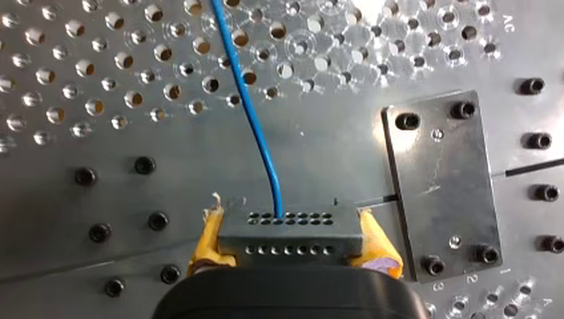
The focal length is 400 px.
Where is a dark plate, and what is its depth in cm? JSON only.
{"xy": [442, 185], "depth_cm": 21.9}
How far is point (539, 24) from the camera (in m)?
0.218
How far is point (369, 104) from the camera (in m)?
0.216
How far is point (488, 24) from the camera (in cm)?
21.6
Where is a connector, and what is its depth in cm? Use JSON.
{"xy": [290, 237], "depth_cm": 10.9}
